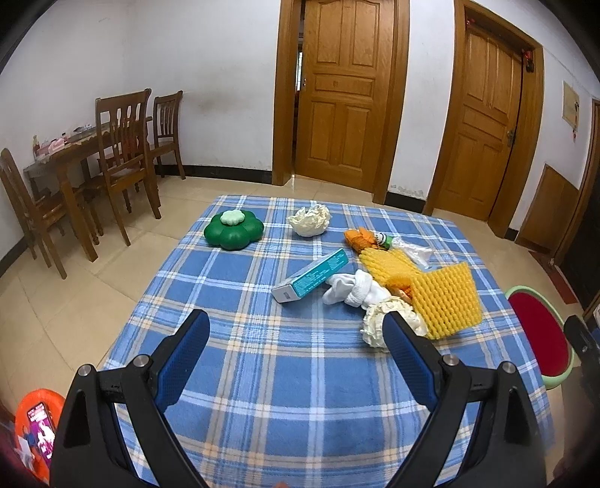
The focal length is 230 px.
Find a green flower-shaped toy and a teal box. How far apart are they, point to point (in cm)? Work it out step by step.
Green flower-shaped toy: pixel (232, 238), depth ≈ 33.0 cm
Teal box: pixel (305, 280), depth ≈ 23.7 cm
Offset across the image ≈ 11.4 cm
Depth offset = 33.0 − 23.7 = 9.3 cm
Straight-line distance = √(offset across the image² + depth offset²) = √(11.4² + 9.3²) = 14.7 cm
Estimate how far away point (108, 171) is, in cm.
92.4
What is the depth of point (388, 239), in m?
0.356
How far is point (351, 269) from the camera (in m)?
0.318
